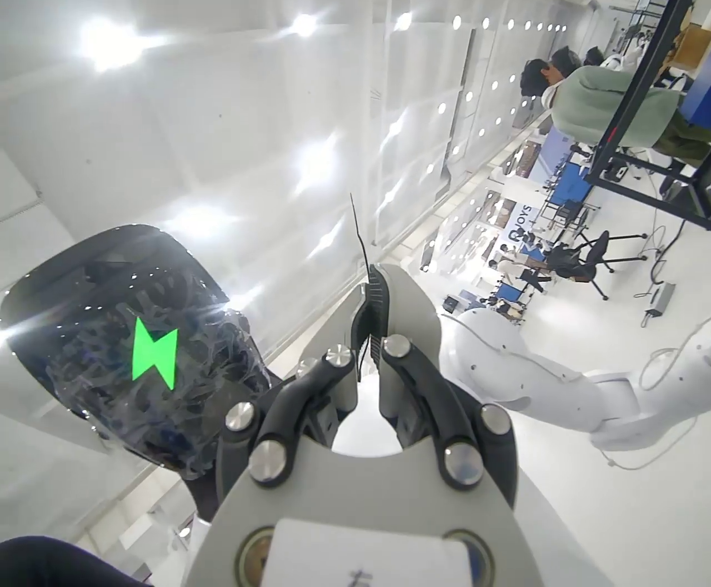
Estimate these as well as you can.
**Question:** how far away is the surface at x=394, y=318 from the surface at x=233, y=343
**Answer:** 7.4 inches.

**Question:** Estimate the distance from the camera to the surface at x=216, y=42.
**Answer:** 97.7 inches.

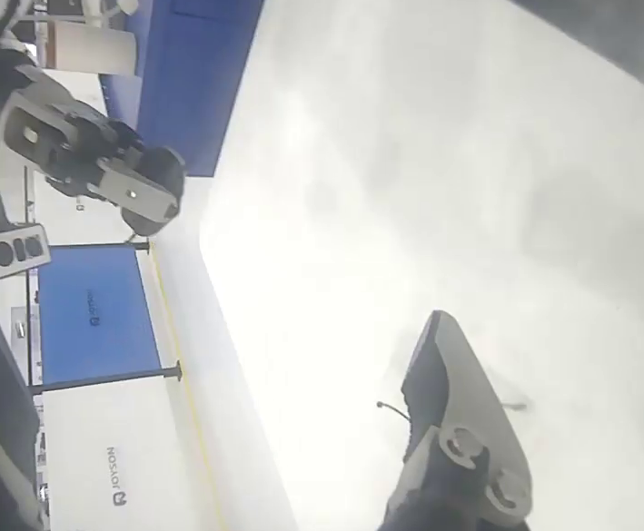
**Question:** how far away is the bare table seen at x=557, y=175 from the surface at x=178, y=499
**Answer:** 125.4 inches.

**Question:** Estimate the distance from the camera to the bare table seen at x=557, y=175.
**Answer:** 12.6 inches.

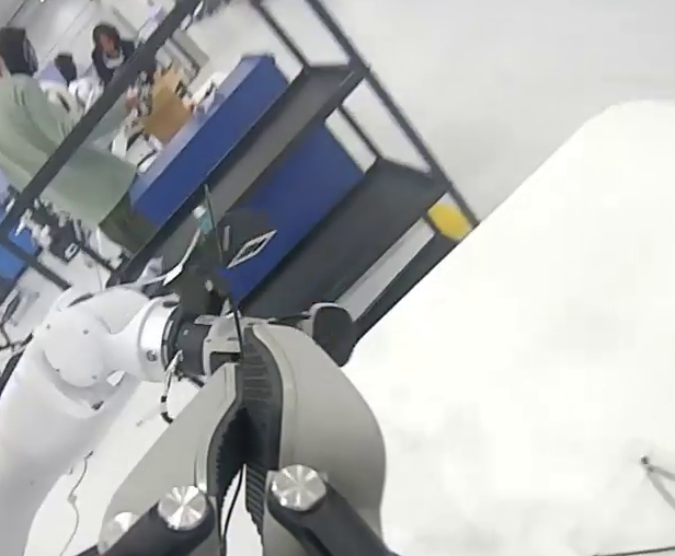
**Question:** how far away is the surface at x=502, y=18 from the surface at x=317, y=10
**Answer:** 79.9 inches.

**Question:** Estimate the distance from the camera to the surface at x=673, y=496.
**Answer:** 15.7 inches.

